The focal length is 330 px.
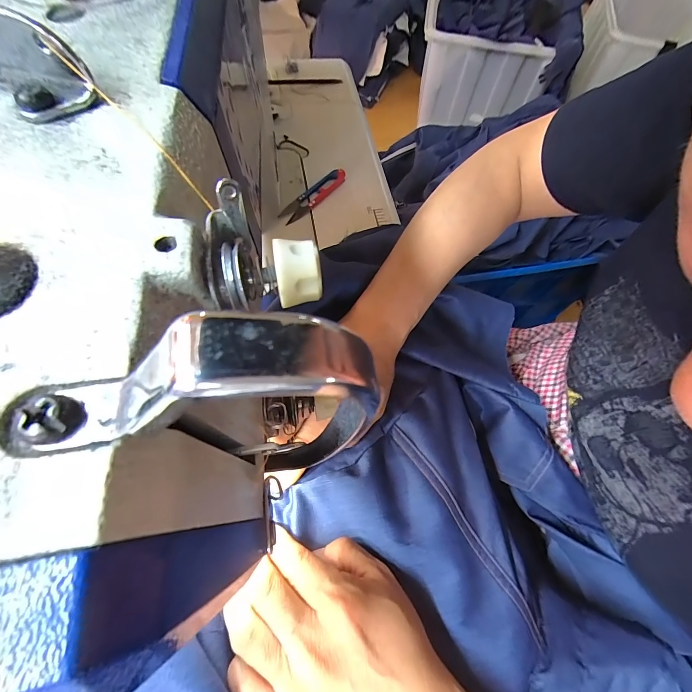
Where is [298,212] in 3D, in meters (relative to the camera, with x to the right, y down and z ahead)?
(-0.056, -0.156, 0.388)

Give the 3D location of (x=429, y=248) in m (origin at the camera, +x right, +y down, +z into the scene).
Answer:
(0.073, -0.085, 0.290)

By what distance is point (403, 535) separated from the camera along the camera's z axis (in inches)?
9.14

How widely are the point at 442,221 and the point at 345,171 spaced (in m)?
0.186

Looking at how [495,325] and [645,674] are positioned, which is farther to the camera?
[495,325]

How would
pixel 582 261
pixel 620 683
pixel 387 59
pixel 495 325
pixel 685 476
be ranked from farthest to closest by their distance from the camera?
pixel 387 59 > pixel 582 261 > pixel 495 325 > pixel 620 683 > pixel 685 476

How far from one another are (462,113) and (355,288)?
1.638 meters

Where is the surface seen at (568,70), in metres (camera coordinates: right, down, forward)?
(0.846, -1.049, 1.264)

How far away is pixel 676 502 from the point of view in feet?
0.637

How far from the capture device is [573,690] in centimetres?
21.1

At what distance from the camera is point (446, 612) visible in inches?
8.75

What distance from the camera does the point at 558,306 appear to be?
1.026 metres

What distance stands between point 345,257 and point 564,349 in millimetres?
319

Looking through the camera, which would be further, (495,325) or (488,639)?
(495,325)

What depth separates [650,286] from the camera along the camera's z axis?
235 millimetres

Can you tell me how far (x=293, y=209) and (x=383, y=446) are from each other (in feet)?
0.933

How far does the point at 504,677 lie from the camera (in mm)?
211

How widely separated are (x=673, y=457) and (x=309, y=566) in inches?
9.36

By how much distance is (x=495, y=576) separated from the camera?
9.27 inches

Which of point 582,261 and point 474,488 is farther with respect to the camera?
point 582,261

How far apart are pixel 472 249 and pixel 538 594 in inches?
11.41

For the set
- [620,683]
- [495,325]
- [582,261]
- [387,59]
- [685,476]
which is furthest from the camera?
[387,59]

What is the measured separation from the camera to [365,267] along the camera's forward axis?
0.314 meters
